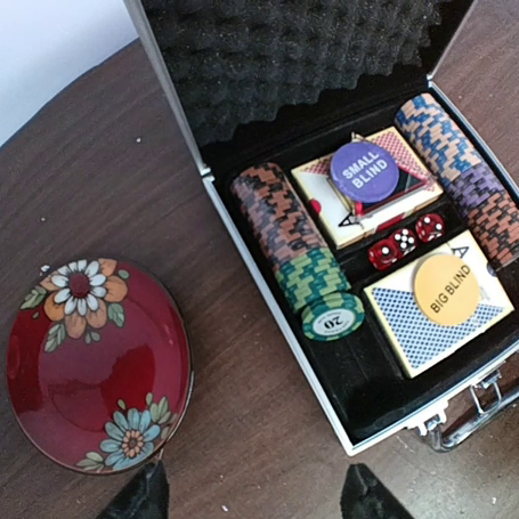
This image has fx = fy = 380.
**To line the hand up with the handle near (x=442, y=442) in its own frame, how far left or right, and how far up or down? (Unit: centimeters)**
12.2 cm right; 9.5 cm down.

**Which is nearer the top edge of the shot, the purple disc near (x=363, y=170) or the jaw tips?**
The purple disc near (x=363, y=170).

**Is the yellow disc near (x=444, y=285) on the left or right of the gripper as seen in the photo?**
Right.

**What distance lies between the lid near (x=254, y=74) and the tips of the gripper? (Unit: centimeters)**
20.0 cm.

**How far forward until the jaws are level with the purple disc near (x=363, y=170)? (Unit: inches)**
7.4 in.

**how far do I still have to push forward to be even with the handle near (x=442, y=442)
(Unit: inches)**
3.6 in.

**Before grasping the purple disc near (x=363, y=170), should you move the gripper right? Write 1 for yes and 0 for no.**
1

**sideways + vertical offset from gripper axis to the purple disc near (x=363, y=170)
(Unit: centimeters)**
7.2 cm right; 5.6 cm up.

